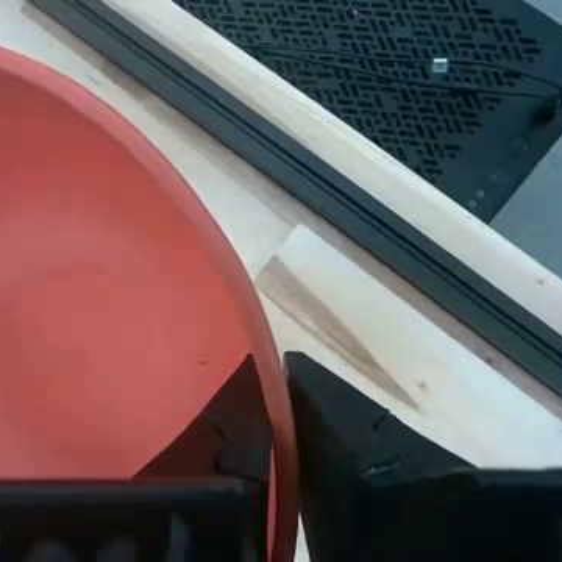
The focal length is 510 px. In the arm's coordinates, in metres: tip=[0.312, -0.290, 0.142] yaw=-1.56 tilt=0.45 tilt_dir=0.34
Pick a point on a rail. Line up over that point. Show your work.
Rail: at (348, 203)
Going straight down, the gripper lands at: (291, 339)
Gap right in the picture ≈ 0.028 m
Gap up in the picture ≈ 0.065 m
Picture right, in the arm's axes = (cos(yaw), sin(yaw)) = (cos(-1.56), sin(-1.56)) = (0.011, -1.000)
Picture up, in the arm's axes = (-sin(yaw), cos(yaw)) = (1.000, 0.011)
Move = gap right × picture right + gap up × picture up = 0.028 × (0.011, -1.000) + 0.065 × (1.000, 0.011) = (0.065, -0.027) m
Goal = tip + move = (0.312, -0.290) + (0.065, -0.027) = (0.377, -0.317) m
Distance to move = √(0.065² + (-0.027)²) = 0.070 m
Already lined up (within 0.02 m)? 0.070 ≥ 0.02, so no
